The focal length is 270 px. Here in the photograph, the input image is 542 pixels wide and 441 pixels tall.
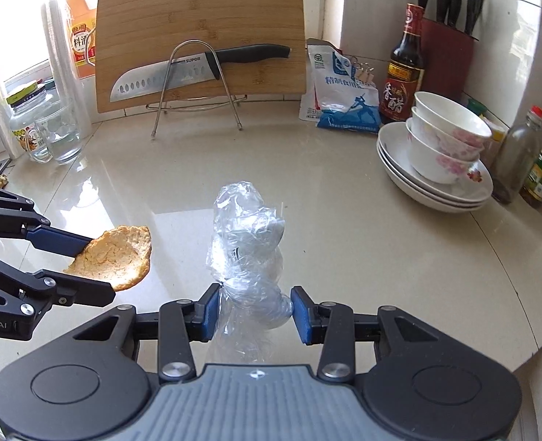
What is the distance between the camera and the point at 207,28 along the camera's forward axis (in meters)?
0.34

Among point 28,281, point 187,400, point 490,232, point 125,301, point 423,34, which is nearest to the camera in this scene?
point 187,400

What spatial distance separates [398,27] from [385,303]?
52.4cm

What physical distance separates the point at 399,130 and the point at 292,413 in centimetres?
40.7

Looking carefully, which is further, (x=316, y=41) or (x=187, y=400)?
(x=316, y=41)

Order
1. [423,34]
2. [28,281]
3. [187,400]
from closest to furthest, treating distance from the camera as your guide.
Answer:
[187,400], [28,281], [423,34]

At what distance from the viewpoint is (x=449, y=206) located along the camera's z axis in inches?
10.37

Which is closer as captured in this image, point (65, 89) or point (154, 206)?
point (154, 206)

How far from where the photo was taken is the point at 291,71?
39.2cm

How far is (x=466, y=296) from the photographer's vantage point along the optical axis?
0.725 ft

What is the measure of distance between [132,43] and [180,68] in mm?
100

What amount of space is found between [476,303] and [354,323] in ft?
0.76

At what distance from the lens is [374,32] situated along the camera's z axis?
1.365 feet

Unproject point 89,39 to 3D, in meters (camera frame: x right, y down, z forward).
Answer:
(-0.336, -0.349, 0.340)

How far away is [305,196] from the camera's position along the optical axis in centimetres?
31.3

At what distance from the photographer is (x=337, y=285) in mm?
233

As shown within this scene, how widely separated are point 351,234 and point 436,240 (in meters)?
0.11

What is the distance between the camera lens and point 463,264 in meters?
0.25

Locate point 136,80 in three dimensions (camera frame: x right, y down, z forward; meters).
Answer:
(-0.210, -0.226, 0.353)

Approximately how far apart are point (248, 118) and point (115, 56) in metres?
0.26

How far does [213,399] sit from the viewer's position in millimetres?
45

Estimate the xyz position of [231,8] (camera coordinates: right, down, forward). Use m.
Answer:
(-0.058, -0.339, 0.334)

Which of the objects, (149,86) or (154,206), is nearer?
(154,206)
